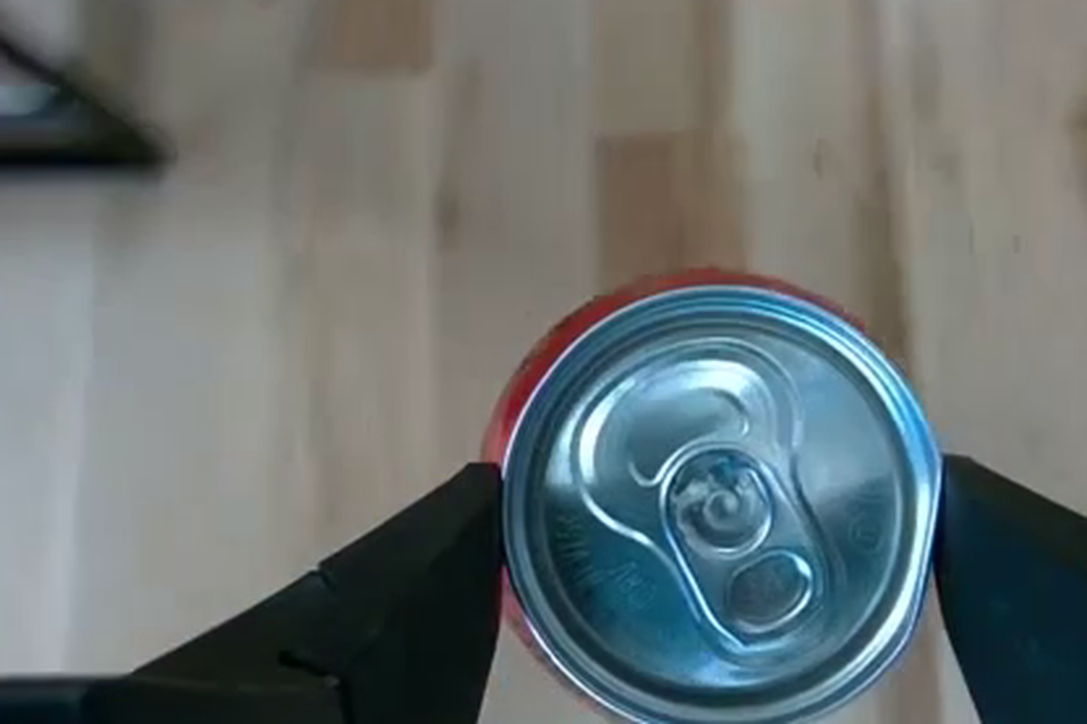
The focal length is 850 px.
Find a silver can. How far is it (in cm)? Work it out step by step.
Position in the image: (714, 448)
Endpoints: (505, 543), (940, 467)
Apparent span = √((940 - 505)² + (543 - 467)²) = 442 px
Actual span ≈ 5.3 cm
Distance from the camera = focal length × actual span / apparent span = 850 × 5.3 / 442 = 10.2 cm
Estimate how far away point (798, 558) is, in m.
0.10
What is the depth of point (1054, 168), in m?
0.24
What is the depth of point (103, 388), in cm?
21.9
